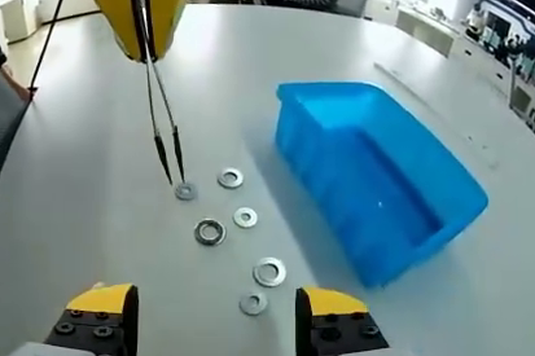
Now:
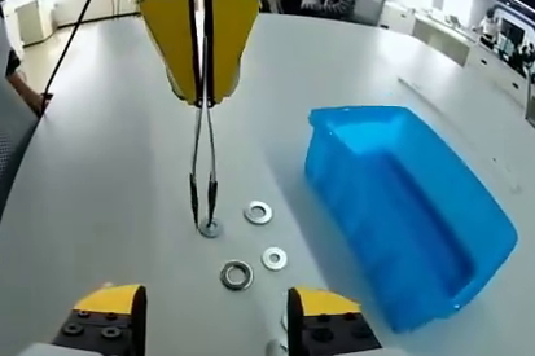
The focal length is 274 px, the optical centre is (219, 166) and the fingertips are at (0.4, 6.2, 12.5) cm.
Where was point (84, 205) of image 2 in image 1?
[69, 182]
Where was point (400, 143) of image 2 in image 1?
[370, 118]
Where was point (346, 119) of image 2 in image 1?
[315, 94]
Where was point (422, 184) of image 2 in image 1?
[393, 156]
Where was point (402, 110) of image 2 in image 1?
[372, 88]
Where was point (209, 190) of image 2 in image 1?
[174, 144]
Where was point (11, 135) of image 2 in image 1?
[0, 122]
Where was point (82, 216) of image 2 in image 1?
[67, 192]
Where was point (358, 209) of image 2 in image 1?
[326, 175]
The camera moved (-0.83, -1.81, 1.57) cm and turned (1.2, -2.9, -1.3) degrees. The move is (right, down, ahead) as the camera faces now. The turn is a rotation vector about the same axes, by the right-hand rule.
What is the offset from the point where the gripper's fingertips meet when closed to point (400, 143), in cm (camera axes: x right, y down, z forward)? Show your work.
In image 1: (370, 118)
Lens distortion: too large to triangulate
Estimated depth ≈ 22.4 cm
Right of the camera ≈ 17.6 cm
Down from the camera ≈ -2.3 cm
From the fingertips = (right, down, depth) - fingertips = (17.6, -2.3, 22.4) - (0.4, 6.2, 12.5) = (17.2, -8.5, 9.9) cm
Would the fingertips close on that exact spot? no
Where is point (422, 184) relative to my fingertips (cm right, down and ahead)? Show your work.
In image 1: (393, 156)
Lens distortion: too large to triangulate
Estimated depth ≈ 20.1 cm
Right of the camera ≈ 18.7 cm
Down from the camera ≈ 1.6 cm
From the fingertips = (right, down, depth) - fingertips = (18.7, 1.6, 20.1) - (0.4, 6.2, 12.5) = (18.3, -4.6, 7.6) cm
Would the fingertips close on that exact spot? no
